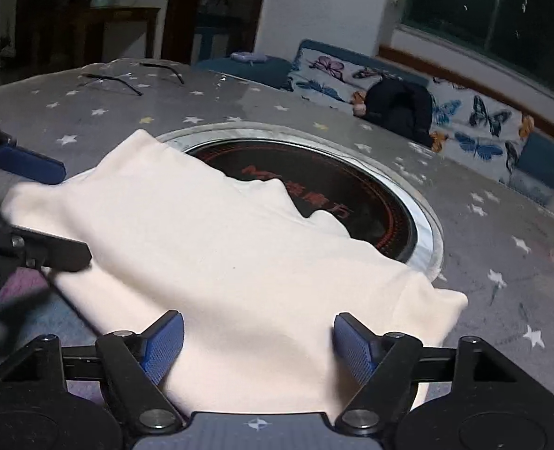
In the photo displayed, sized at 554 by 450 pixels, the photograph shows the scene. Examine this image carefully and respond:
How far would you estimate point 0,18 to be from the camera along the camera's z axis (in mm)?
2816

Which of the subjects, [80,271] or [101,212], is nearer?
[80,271]

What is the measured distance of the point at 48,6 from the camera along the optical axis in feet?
9.353

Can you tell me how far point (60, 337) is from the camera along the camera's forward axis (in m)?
0.144

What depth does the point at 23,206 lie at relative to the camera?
184 millimetres

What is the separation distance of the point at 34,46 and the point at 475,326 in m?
3.351

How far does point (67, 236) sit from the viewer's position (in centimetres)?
18.5

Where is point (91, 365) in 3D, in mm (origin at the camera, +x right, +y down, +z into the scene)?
(-48, 37, 77)

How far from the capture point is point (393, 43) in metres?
2.144

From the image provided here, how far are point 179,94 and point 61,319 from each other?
1.455ft

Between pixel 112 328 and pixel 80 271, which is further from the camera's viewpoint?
pixel 80 271

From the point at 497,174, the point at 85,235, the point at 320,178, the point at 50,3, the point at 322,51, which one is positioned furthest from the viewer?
the point at 50,3

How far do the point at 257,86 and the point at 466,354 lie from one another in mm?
657

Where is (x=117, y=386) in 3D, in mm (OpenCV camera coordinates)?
(-34, 34, 63)

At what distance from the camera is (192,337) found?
151 millimetres

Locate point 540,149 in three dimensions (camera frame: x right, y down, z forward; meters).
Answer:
(1.390, -0.407, 1.421)

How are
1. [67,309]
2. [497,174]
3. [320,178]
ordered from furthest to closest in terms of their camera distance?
[497,174] > [320,178] > [67,309]

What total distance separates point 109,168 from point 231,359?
0.173 m

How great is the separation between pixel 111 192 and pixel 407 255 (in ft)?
0.764

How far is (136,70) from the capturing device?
0.624 metres

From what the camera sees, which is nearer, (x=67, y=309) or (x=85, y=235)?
(x=67, y=309)

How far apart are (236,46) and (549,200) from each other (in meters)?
3.179

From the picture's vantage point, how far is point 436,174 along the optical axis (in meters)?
0.450
